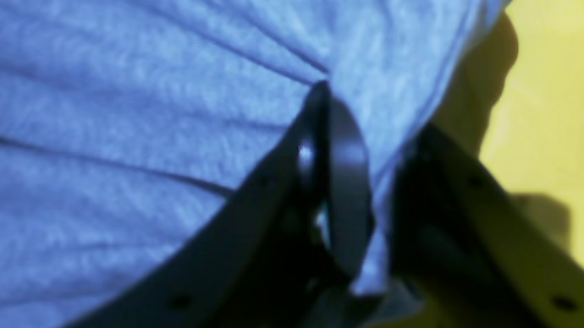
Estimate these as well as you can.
Question: How far away from the viewer does point <36, 150> sit (cm)? Just the number.
Answer: 15.2

Question: What's the distance between point <36, 150> and point <247, 245> (cm)? Just the number.
Answer: 10.7

Question: Which has more distance from the camera: point <73, 281> or point <316, 11>?
Answer: point <73, 281>

